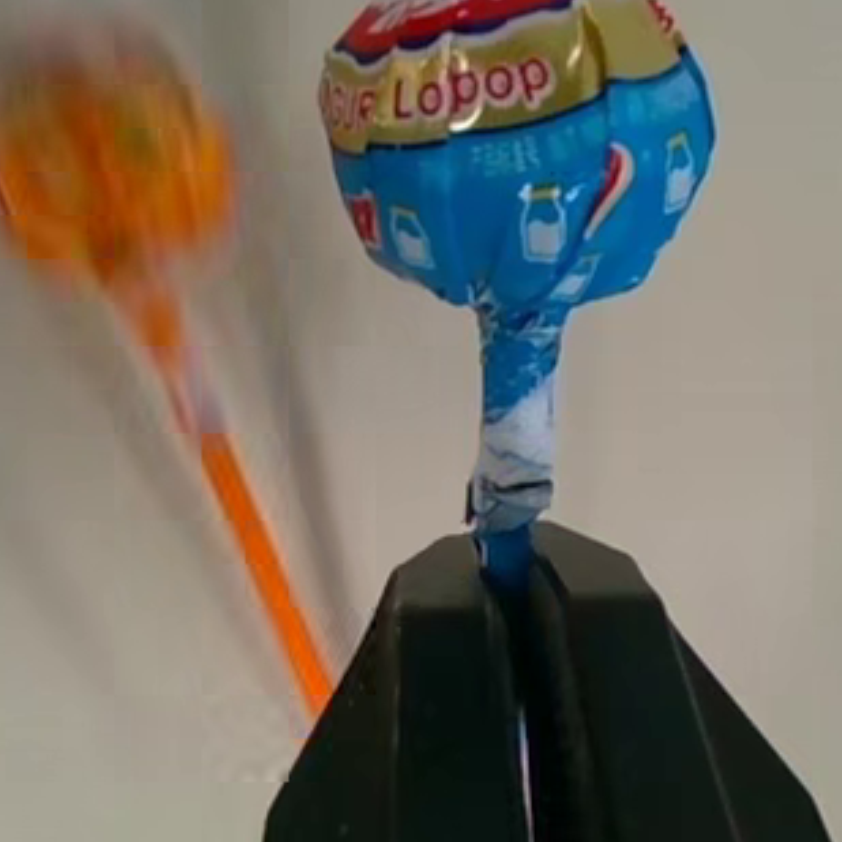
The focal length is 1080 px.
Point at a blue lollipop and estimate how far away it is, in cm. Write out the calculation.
Location: (519, 126)
Edge pixels: (421, 286), (706, 174)
Size in the image = sqrt((706 - 421)^2 + (286 - 174)^2) = 306 px
True size ≈ 2.6 cm
Distance from the camera = focal length * true size / size in the image = 1080 * 2.6 / 306 = 9.2 cm
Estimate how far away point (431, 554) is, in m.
0.091
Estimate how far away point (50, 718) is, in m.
0.139
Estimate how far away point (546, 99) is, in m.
0.085
